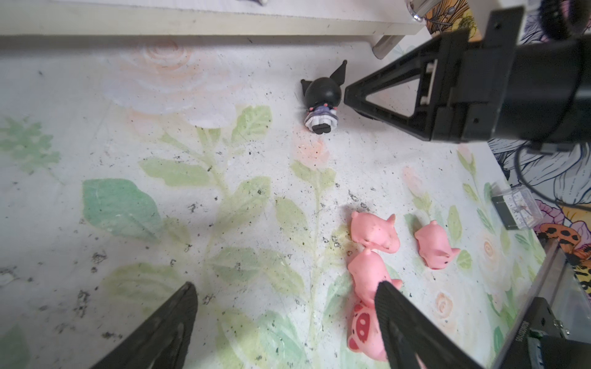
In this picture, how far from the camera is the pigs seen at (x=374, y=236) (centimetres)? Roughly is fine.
18 cm.
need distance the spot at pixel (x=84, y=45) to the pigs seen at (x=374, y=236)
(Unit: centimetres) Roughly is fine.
26 cm.
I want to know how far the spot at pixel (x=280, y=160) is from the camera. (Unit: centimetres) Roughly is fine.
19 cm.
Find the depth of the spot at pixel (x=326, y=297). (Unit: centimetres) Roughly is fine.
17 cm.
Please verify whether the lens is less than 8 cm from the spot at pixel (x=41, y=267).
No.
